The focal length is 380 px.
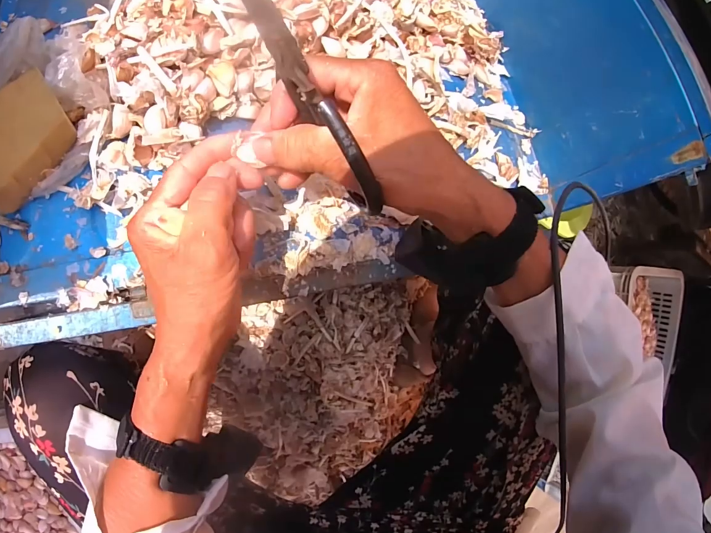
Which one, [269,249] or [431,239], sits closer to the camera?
[431,239]

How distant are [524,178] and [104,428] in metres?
0.448

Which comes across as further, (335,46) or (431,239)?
(335,46)

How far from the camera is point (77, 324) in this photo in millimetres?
221

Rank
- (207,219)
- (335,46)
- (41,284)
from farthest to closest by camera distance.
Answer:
(335,46) → (41,284) → (207,219)

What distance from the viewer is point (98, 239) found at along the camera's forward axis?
237 millimetres

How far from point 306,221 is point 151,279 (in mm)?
134

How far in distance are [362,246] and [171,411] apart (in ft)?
0.626

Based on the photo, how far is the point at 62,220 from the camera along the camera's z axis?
22.7 centimetres

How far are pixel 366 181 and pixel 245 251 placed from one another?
0.084m

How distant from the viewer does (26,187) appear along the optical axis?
203 mm

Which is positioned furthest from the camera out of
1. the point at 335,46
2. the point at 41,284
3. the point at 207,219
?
the point at 335,46

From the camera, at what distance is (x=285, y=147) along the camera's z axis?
0.618ft

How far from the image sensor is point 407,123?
0.606ft

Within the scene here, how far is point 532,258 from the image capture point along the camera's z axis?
0.207 meters

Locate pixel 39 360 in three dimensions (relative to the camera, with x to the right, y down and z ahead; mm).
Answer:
(-217, 70, 192)

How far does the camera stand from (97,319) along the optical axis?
229 mm

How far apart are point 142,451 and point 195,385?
54 mm

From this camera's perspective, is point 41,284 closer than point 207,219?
No

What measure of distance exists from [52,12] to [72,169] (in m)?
0.216

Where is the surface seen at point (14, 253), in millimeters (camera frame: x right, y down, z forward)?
(-263, -10, 207)

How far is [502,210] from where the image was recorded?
196mm

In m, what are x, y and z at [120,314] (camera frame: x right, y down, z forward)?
(-0.169, 0.036, 0.236)
